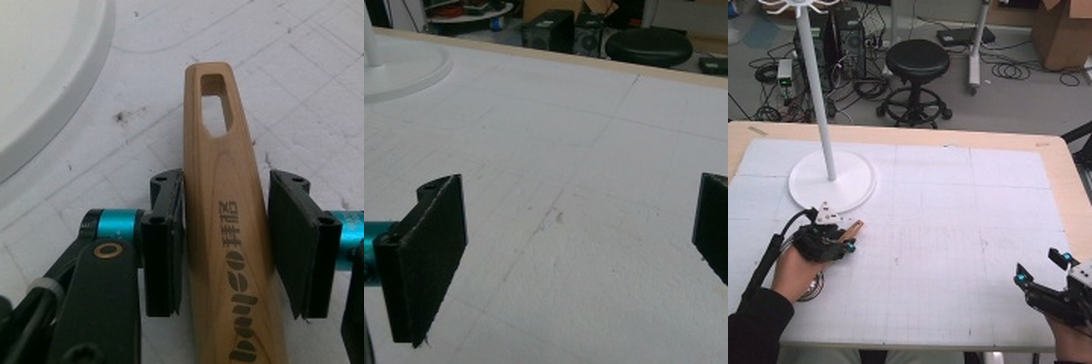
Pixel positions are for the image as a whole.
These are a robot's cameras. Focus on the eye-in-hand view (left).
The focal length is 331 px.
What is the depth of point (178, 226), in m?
0.077
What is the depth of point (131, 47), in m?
0.146
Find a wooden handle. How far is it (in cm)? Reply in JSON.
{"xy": [226, 228], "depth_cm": 7.7}
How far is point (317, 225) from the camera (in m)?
0.066
